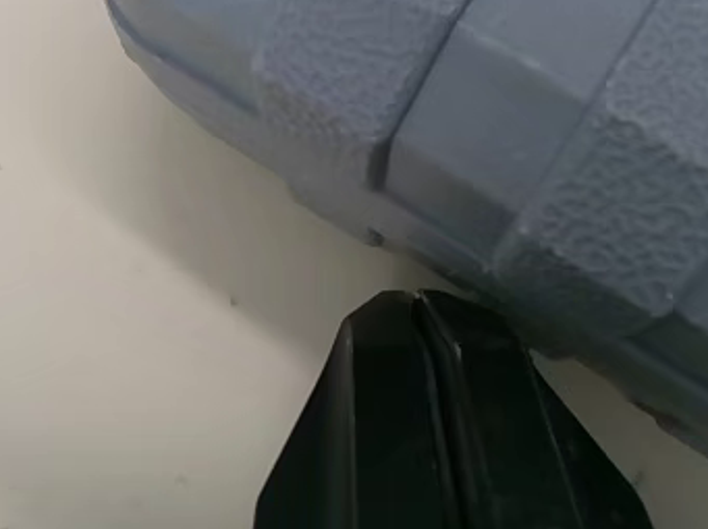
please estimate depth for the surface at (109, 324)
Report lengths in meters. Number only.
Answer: 0.099
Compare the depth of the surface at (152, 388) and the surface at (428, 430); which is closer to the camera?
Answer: surface at (428, 430)
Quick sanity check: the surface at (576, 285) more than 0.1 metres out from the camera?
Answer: no
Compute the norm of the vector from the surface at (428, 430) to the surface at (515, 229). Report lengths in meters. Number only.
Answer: 0.017
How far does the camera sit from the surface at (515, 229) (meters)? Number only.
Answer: 0.062
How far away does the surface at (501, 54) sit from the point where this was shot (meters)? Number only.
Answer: 0.060
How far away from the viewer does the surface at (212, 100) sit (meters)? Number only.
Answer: 0.077
